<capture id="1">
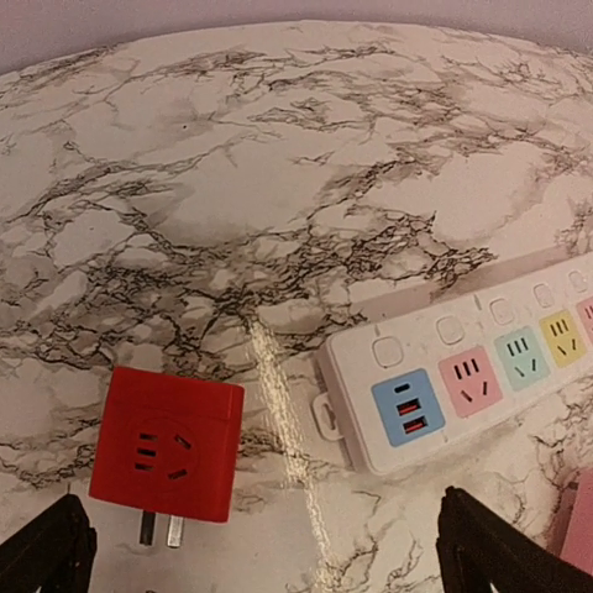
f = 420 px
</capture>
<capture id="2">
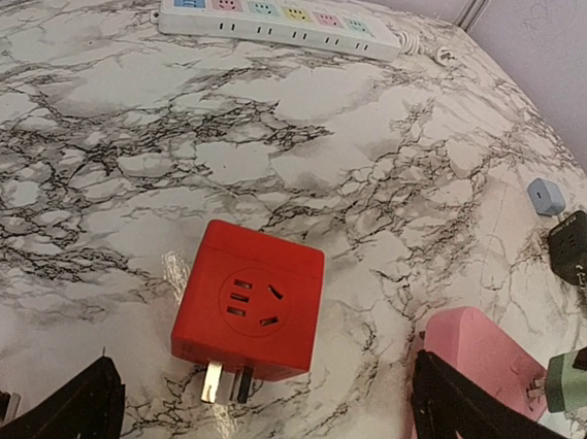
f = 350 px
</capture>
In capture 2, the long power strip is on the left.
